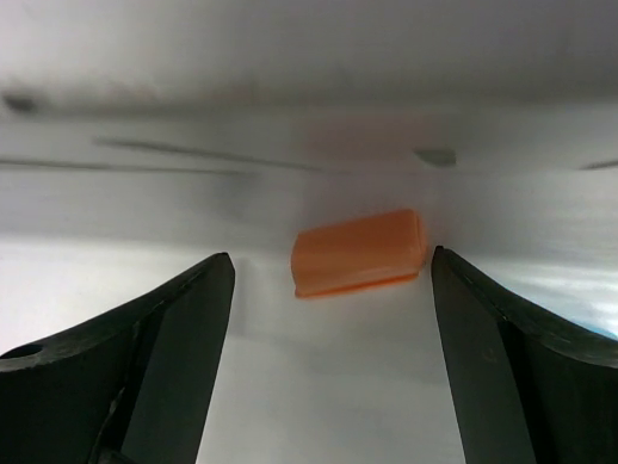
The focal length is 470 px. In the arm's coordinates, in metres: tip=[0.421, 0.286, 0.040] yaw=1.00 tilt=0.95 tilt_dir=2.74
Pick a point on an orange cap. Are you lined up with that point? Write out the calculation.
Orange cap: at (382, 249)
Spot straight below the gripper: (331, 263)
Error right in the image ≈ 0.018 m
Error up in the image ≈ 0.004 m
Image right, in the arm's axes = (cos(yaw), sin(yaw)) = (cos(1.00), sin(1.00)) = (0.540, 0.841)
Image up, in the arm's axes = (-sin(yaw), cos(yaw)) = (-0.841, 0.540)
Move = error right · image right + error up · image up = 0.018 · (0.540, 0.841) + 0.004 · (-0.841, 0.540) = (0.006, 0.017) m
New position = tip + move = (0.421, 0.286) + (0.006, 0.017) = (0.427, 0.303) m
Distance to move = √(0.006² + 0.017²) = 0.018 m
Lined up (within 0.02 m)? 0.018 < 0.02, so yes
